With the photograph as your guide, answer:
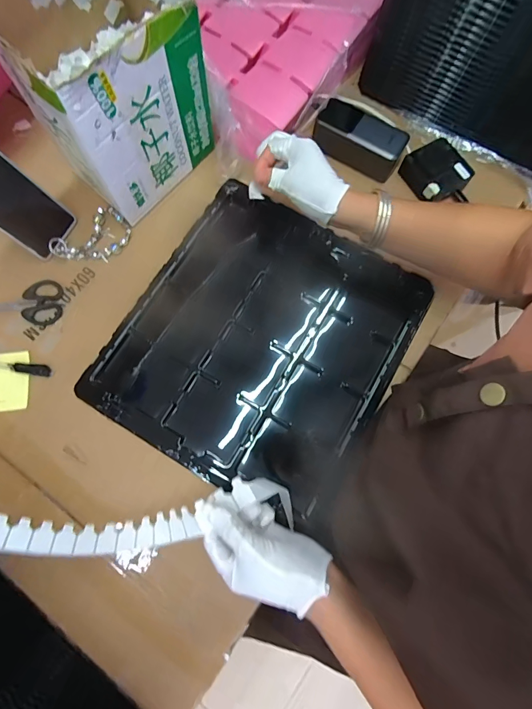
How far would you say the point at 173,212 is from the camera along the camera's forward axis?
1.705ft

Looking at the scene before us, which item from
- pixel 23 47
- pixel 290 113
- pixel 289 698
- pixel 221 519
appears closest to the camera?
pixel 221 519

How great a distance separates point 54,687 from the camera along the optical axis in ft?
1.160

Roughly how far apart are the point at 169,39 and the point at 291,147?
6.40 inches

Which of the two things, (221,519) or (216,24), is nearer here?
(221,519)

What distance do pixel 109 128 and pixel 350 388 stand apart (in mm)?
407

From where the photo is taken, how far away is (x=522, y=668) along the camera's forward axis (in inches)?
7.96

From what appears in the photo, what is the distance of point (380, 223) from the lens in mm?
420

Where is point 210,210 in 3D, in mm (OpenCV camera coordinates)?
(-79, -204, 514)

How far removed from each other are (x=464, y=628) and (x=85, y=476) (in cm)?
40.3

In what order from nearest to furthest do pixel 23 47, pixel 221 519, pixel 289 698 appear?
1. pixel 221 519
2. pixel 23 47
3. pixel 289 698

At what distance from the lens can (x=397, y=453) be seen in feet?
1.101

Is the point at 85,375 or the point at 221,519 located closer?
the point at 221,519

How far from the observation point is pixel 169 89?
41.9 cm

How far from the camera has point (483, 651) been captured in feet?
0.716

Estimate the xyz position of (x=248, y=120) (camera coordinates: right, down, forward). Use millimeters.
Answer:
(-25, -322, 498)

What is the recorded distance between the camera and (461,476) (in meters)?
0.274

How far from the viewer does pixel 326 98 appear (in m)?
0.555

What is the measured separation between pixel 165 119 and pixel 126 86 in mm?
76

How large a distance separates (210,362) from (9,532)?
268mm

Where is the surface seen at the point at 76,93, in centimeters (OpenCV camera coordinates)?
(-17.6, -24.2, 33.3)

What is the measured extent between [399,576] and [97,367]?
39.4 cm

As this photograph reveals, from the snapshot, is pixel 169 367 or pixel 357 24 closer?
pixel 169 367
